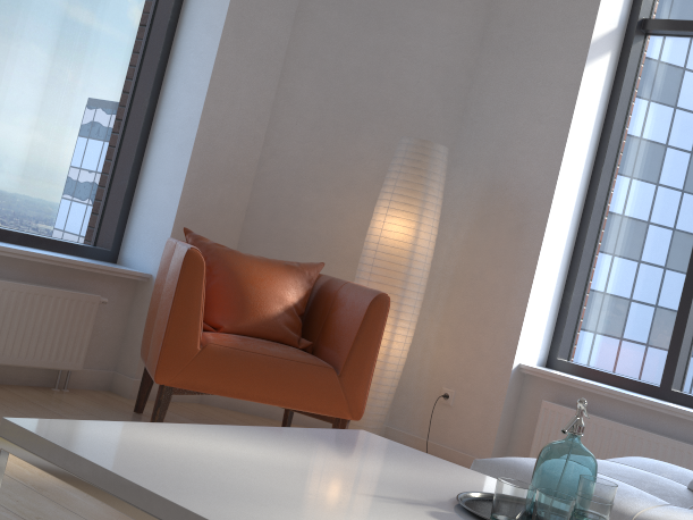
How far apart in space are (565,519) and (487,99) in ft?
12.0

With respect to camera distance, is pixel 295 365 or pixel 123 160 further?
pixel 123 160

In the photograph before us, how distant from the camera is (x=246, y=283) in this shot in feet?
14.1

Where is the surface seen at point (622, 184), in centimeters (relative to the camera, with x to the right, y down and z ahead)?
(145, -40, 523)

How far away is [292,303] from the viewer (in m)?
4.37

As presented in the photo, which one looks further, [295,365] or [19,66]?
[19,66]

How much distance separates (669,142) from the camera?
510 centimetres

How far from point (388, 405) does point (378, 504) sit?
3055 mm

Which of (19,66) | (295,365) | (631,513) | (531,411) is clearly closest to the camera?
(631,513)

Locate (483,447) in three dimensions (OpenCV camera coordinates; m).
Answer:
(0.68, 0.93, 4.97)

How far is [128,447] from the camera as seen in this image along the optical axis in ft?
6.09

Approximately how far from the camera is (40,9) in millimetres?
4681

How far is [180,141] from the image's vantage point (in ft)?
16.3

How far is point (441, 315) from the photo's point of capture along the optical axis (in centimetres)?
524

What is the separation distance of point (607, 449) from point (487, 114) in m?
1.83

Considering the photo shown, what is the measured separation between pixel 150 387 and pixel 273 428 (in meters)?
2.27

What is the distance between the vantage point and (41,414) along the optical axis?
408 centimetres

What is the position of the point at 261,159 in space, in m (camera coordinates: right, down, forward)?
(-0.44, -0.52, 5.26)

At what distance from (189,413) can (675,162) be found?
273cm

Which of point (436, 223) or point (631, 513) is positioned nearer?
point (631, 513)

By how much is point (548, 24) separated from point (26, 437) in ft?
13.0

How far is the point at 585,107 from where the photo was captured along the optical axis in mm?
5029

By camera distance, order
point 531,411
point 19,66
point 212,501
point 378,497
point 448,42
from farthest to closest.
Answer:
point 448,42 > point 531,411 > point 19,66 > point 378,497 > point 212,501
